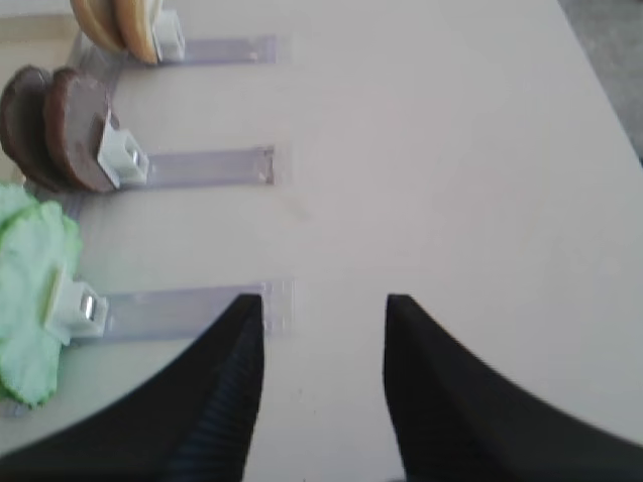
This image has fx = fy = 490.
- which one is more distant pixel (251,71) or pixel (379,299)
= pixel (251,71)
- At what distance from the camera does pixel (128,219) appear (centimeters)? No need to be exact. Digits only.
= 38
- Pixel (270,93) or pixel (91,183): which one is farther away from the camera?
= pixel (270,93)
